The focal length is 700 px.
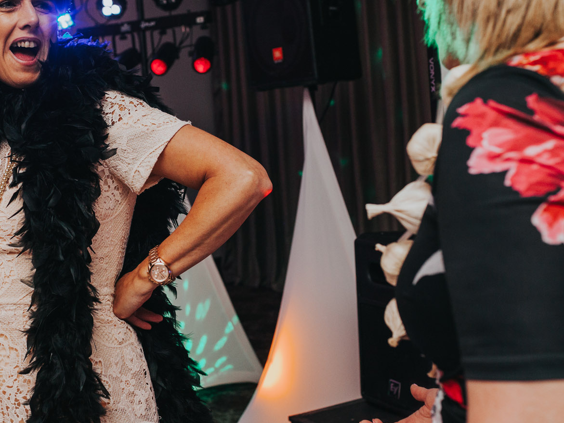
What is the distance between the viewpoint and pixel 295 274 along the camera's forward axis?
2692mm

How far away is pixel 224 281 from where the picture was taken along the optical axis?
5766mm

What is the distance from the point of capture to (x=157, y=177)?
3.70 feet

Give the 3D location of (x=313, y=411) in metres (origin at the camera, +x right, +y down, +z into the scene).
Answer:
(0.09, 0.61, 2.17)

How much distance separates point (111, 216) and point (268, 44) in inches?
83.4

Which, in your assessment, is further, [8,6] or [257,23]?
[257,23]

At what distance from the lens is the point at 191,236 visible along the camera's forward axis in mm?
1113

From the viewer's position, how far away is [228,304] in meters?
3.30

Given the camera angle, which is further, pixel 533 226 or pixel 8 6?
pixel 8 6

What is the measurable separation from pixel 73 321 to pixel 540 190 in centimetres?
78

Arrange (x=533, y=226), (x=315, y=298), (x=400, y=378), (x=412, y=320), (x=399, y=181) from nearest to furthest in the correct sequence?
(x=533, y=226), (x=412, y=320), (x=400, y=378), (x=315, y=298), (x=399, y=181)

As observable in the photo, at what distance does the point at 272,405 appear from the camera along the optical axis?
275 centimetres

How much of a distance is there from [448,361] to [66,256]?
64 cm

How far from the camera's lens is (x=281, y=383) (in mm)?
2730

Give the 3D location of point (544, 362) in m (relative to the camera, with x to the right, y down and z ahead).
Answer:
(0.19, 0.11, 0.53)

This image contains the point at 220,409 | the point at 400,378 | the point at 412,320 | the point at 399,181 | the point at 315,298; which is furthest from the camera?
the point at 399,181

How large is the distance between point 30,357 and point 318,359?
173 centimetres

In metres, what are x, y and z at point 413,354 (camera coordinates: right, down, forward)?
(0.38, 0.42, 2.12)

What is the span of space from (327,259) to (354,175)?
6.39 ft

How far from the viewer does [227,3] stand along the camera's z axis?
4268mm

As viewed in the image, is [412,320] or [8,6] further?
[8,6]

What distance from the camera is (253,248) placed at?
5484 millimetres

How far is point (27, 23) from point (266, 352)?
3.00 metres
